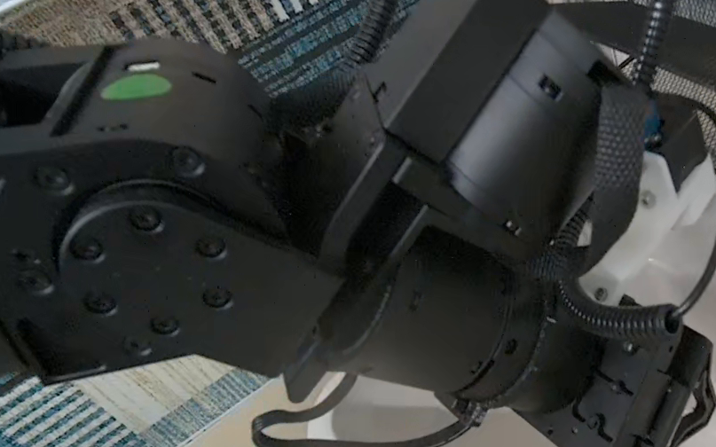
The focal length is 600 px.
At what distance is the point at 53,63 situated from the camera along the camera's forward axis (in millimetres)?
174

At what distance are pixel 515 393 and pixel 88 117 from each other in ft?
0.489

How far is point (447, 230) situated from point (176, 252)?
0.067m

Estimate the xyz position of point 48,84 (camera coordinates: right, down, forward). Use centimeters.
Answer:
(-6.9, -3.0, 17.6)

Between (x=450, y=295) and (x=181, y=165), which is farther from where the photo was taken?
(x=450, y=295)

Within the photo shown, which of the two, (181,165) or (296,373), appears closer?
(181,165)

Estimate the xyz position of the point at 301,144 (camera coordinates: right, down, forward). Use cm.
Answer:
(-1.4, -2.1, 19.1)

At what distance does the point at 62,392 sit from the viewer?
66.1 centimetres

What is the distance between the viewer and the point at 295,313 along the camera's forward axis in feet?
0.530

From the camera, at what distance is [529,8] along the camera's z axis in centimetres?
15.1

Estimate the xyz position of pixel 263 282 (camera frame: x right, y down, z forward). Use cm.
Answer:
(-2.0, 1.4, 15.6)

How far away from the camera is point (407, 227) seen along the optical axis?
0.171m

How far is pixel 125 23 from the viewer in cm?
56.3

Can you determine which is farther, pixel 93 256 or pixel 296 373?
pixel 296 373

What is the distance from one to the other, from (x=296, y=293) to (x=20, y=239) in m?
0.054

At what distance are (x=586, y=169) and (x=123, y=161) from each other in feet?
0.364

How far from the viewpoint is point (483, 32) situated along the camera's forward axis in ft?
0.500

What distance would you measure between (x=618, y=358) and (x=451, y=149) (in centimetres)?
11.7

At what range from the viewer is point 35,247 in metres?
0.151

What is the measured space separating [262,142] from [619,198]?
0.307 feet

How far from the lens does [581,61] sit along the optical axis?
0.151 metres
